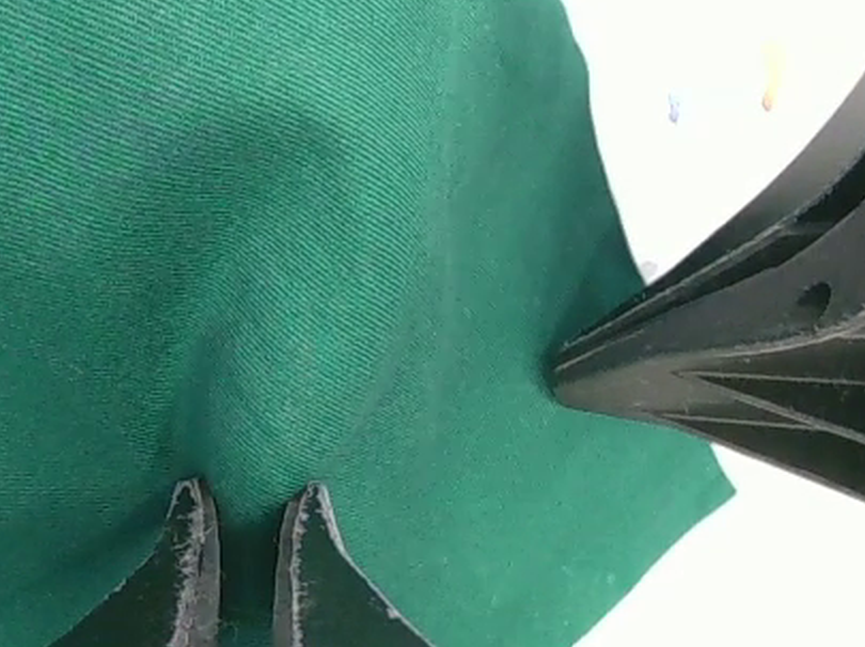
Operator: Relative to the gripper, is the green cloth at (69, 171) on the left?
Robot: yes
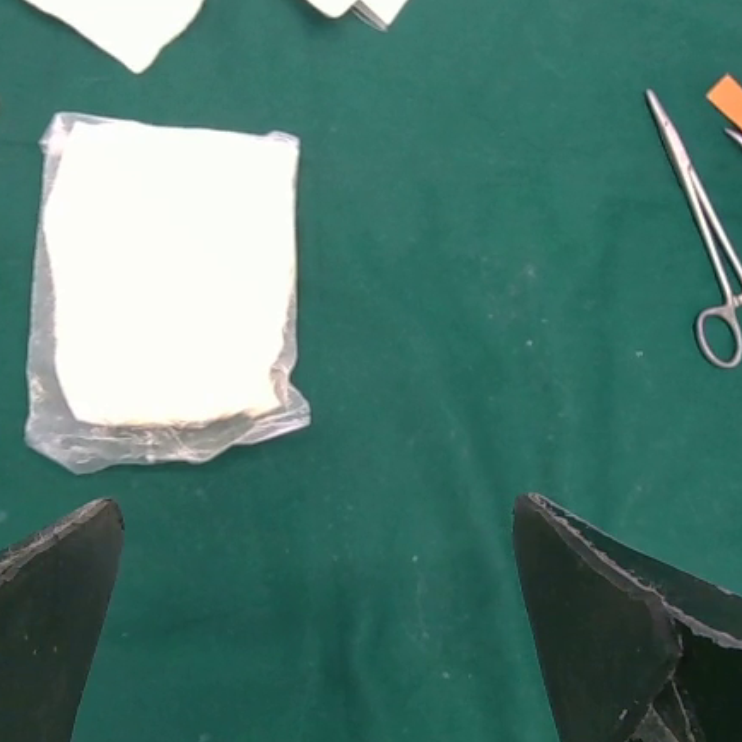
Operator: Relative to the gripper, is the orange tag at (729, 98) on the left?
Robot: no
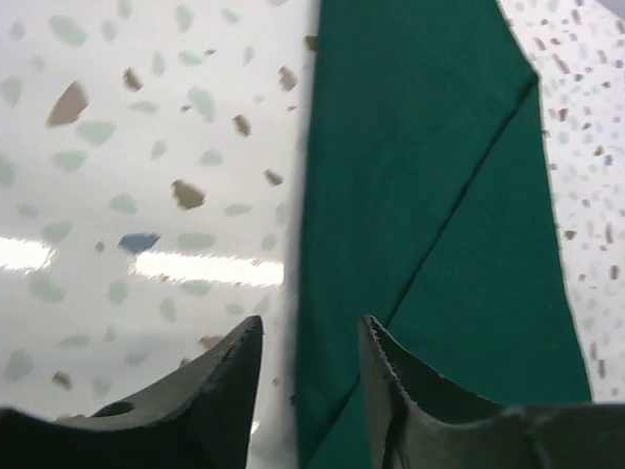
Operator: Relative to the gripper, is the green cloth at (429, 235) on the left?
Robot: no
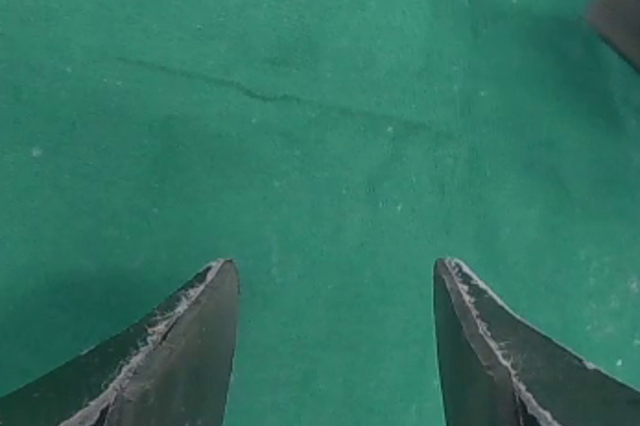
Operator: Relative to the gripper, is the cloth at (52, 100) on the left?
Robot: yes
